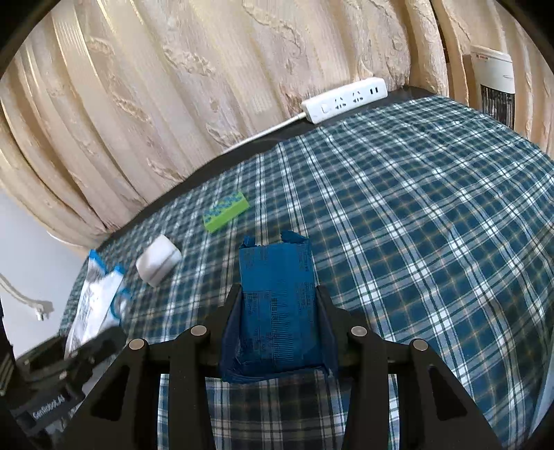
Operator: If the green block at (x=231, y=205) were shoved sideways into the white power strip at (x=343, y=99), which side of the green block at (x=231, y=205) would take the hit, right or left, as the camera sees it?
Robot: right
Operator: If the robot visits the green block at (x=231, y=205) first and then the white power strip, which way does it travel between them, left or right?
Robot: right
